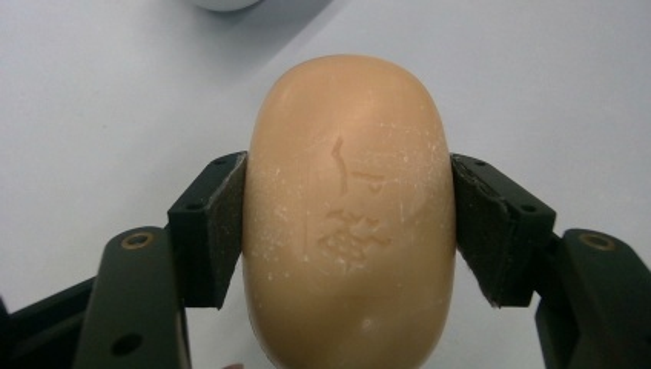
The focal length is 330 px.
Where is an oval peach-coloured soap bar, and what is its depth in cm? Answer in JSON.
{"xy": [349, 243], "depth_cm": 7.7}
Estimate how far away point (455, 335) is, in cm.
16.3
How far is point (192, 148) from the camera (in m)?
0.185
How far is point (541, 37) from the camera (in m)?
0.205
